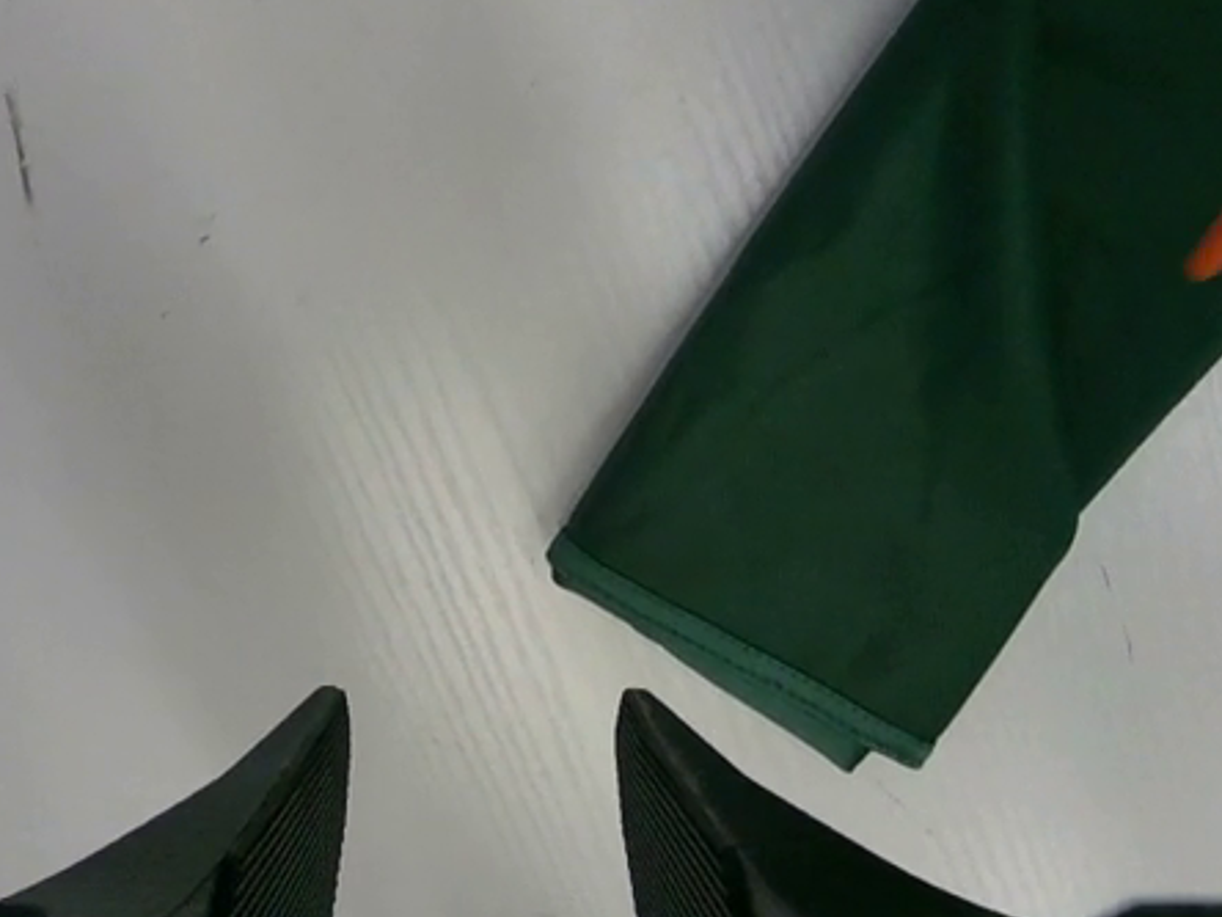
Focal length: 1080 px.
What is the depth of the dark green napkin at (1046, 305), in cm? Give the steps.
True span ~ 9.0 cm
Edge pixels: (819, 140), (1175, 399)
Span in pixels = sqrt((1175 - 819)**2 + (399 - 140)**2) = 440 px
Distance from the camera = focal length * true span / span in pixels = 1080 * 9.0 / 440 = 22.1 cm
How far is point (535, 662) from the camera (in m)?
0.276
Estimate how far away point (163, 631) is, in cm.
28.5
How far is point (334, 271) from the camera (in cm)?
24.7
